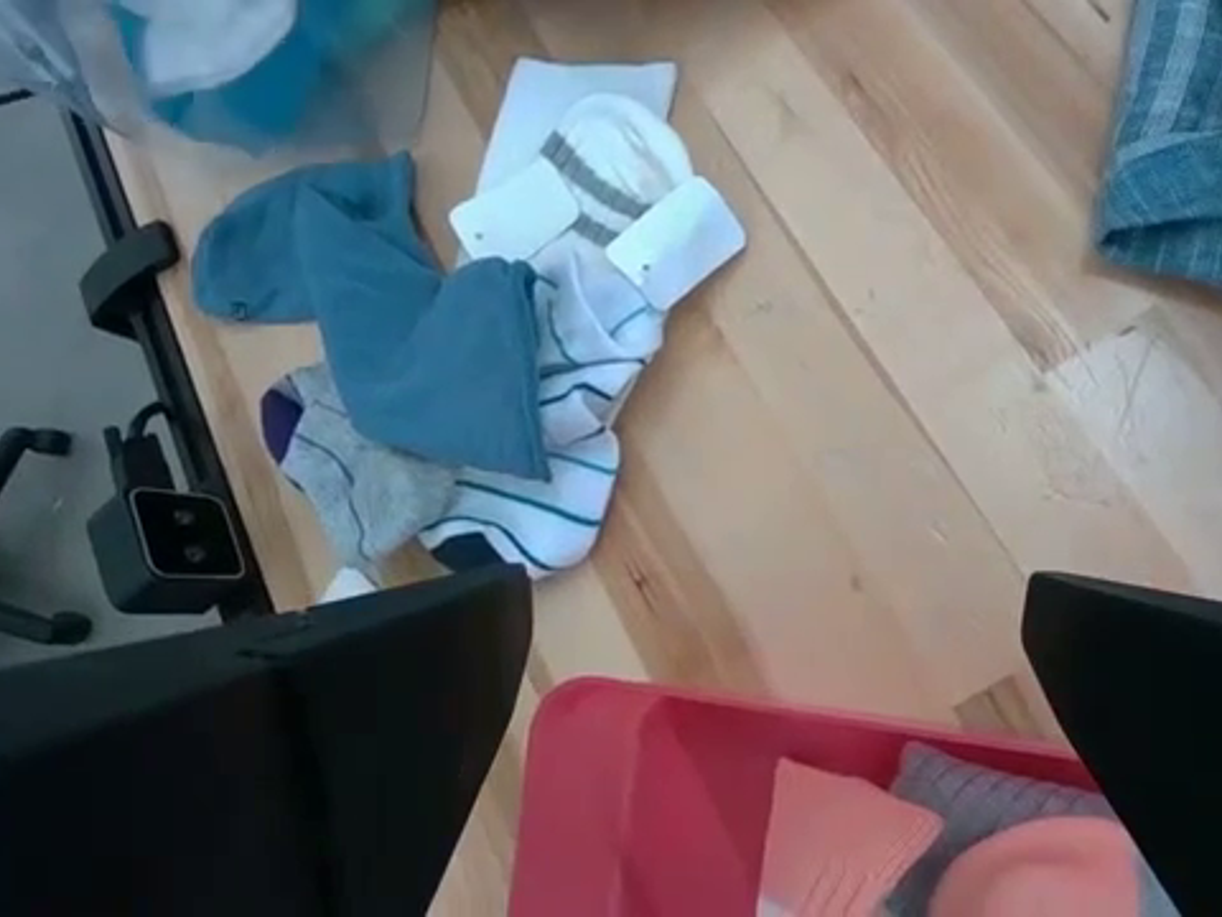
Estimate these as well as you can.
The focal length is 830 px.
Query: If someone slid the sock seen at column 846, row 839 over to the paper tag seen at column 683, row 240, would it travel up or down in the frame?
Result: up
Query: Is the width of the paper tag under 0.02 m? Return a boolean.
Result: false
